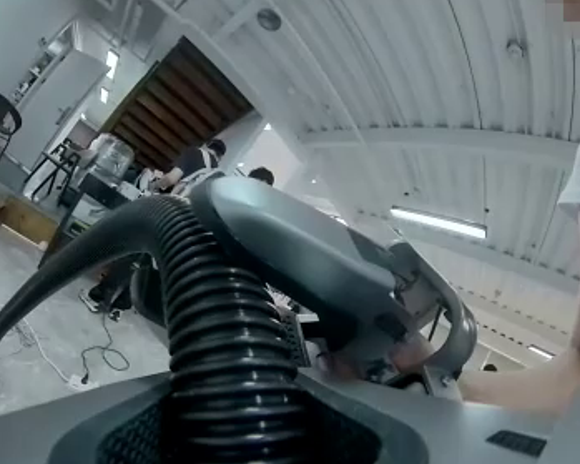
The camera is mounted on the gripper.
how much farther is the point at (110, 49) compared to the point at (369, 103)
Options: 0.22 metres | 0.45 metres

0.45 metres

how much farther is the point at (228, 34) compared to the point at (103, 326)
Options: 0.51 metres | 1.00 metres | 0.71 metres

0.71 metres

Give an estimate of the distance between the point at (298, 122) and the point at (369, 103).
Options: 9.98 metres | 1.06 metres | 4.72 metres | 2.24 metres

1.06 metres

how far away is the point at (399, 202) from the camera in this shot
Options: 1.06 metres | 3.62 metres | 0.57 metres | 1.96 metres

3.62 metres

